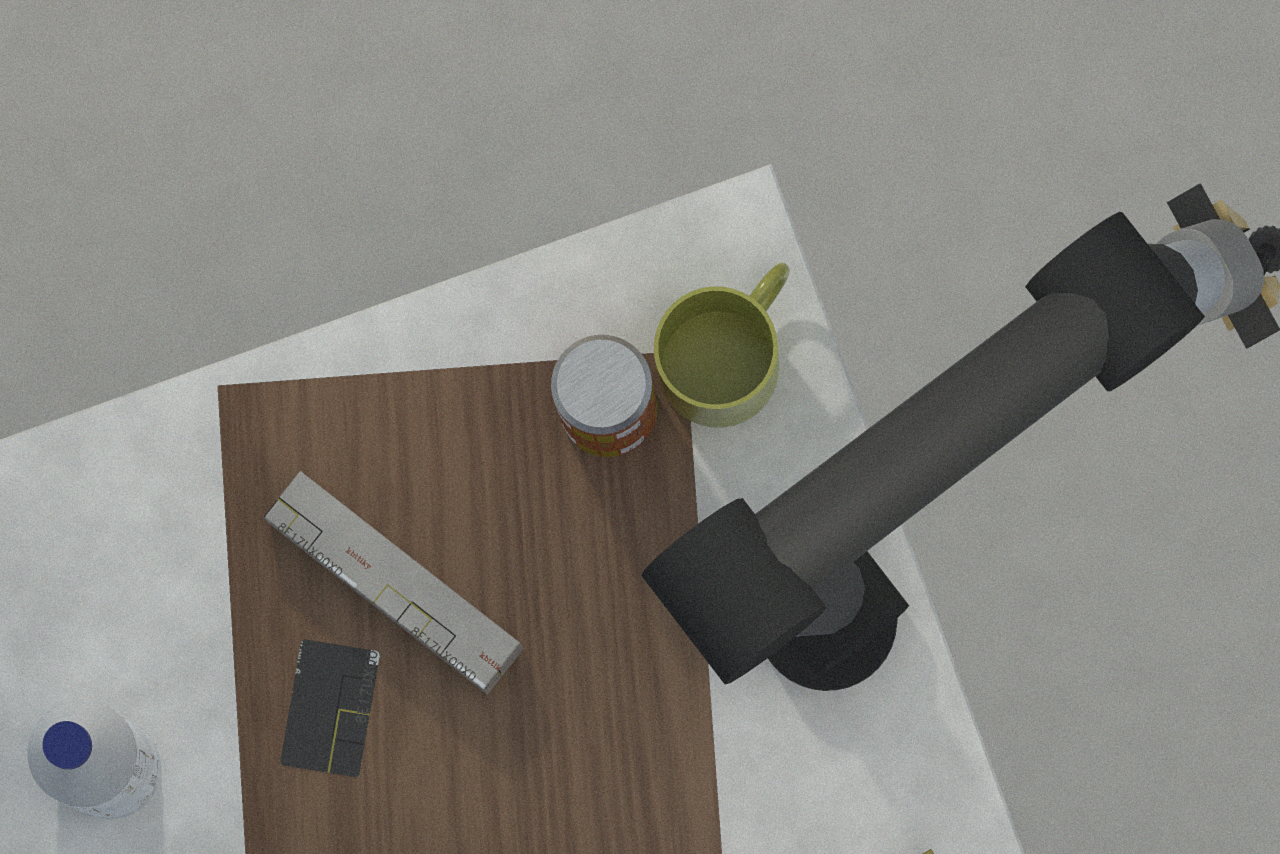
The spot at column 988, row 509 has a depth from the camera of 4.29 m.
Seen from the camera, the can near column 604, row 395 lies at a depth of 3.41 m.
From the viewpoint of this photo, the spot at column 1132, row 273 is 3.01 m away.
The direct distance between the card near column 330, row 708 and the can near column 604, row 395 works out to 0.30 m.
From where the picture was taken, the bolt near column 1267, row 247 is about 3.29 m away.
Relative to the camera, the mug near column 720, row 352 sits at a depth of 3.53 m.
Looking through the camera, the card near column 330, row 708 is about 3.51 m away.
